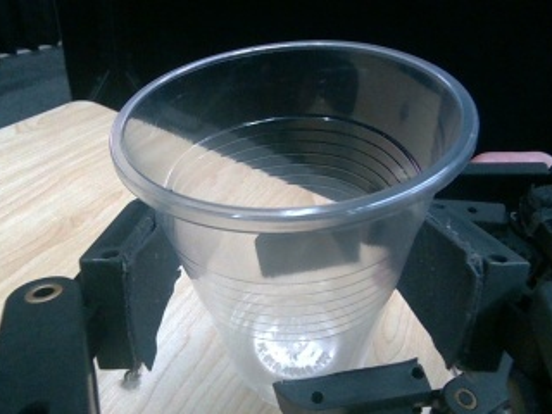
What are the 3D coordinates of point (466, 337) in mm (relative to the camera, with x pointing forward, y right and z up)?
(78, 39, -26)

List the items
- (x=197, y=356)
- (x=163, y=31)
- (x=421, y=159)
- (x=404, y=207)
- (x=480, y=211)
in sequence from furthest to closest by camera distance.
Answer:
(x=163, y=31) > (x=197, y=356) > (x=480, y=211) > (x=421, y=159) > (x=404, y=207)

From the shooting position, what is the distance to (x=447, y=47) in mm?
772

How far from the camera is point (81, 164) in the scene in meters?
0.399

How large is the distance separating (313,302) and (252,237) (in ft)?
0.077

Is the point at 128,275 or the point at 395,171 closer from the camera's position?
the point at 128,275

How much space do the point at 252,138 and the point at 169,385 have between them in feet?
0.600

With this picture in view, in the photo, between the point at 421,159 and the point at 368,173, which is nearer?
the point at 421,159

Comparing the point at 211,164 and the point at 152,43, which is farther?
the point at 152,43

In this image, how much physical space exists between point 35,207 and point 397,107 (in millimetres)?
350

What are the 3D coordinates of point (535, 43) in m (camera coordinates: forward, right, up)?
(0.711, 0.471, 0.297)

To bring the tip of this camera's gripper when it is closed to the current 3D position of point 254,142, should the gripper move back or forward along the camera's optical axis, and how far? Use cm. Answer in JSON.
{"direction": "forward", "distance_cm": 2.4}

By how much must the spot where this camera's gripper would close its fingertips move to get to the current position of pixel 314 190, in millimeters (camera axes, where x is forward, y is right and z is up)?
(32, 13, 14)

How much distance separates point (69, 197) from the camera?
35.5cm

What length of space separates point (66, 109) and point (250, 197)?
46.1cm

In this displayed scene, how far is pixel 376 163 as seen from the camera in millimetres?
120

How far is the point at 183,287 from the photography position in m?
0.300

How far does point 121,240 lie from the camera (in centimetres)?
7.8

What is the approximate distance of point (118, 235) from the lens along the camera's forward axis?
3.13 inches

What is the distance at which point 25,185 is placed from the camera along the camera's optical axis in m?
0.357

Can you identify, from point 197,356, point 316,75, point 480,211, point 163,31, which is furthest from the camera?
point 163,31

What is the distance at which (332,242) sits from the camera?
0.068 m

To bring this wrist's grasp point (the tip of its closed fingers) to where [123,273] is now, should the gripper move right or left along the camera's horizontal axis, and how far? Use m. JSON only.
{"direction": "left", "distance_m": 0.032}

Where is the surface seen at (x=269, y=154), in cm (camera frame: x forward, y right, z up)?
(14.1, -0.2, 2.0)

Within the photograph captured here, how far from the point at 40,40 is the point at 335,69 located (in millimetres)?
2617

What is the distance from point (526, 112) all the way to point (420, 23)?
0.902ft

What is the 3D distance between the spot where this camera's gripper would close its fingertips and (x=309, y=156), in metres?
0.039
